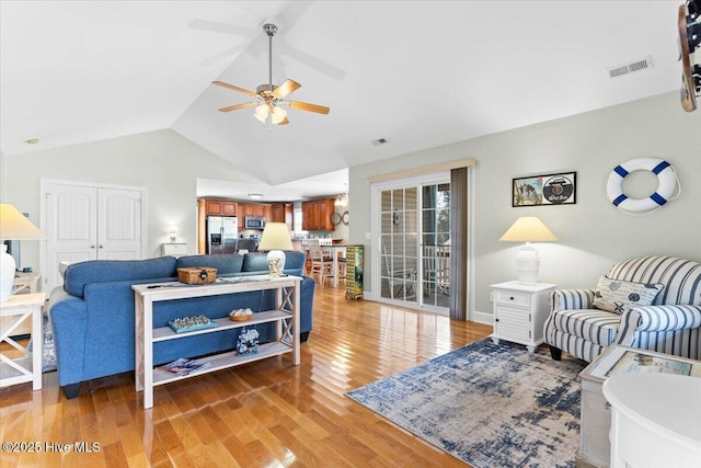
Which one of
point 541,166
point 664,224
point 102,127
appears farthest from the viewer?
point 102,127

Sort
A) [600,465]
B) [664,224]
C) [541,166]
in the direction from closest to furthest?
1. [600,465]
2. [664,224]
3. [541,166]

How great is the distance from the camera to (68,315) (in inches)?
90.5

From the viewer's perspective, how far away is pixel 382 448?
1.83 metres

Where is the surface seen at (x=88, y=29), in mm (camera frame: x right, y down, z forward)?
(-1890, -1476, 2494)

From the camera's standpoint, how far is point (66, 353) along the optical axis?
2297mm

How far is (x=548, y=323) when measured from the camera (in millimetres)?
3016

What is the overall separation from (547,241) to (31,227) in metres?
4.54

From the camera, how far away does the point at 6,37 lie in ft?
7.54

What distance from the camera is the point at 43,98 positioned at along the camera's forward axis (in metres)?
3.42

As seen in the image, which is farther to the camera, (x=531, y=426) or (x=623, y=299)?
(x=623, y=299)

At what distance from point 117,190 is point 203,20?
4299 millimetres

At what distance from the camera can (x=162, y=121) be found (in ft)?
18.8

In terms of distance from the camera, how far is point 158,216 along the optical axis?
6.40 metres

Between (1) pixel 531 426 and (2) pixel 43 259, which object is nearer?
(1) pixel 531 426

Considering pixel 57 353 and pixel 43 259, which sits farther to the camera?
pixel 43 259

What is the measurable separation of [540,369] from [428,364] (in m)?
0.89

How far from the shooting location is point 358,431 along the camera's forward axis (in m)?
1.99

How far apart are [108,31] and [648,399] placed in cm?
360

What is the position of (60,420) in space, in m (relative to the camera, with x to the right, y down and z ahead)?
(-1.74, 1.12, 2.08)

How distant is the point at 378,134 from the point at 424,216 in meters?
1.36

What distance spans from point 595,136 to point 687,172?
80 centimetres

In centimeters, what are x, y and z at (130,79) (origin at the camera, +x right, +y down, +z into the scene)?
(-227, -159, 357)
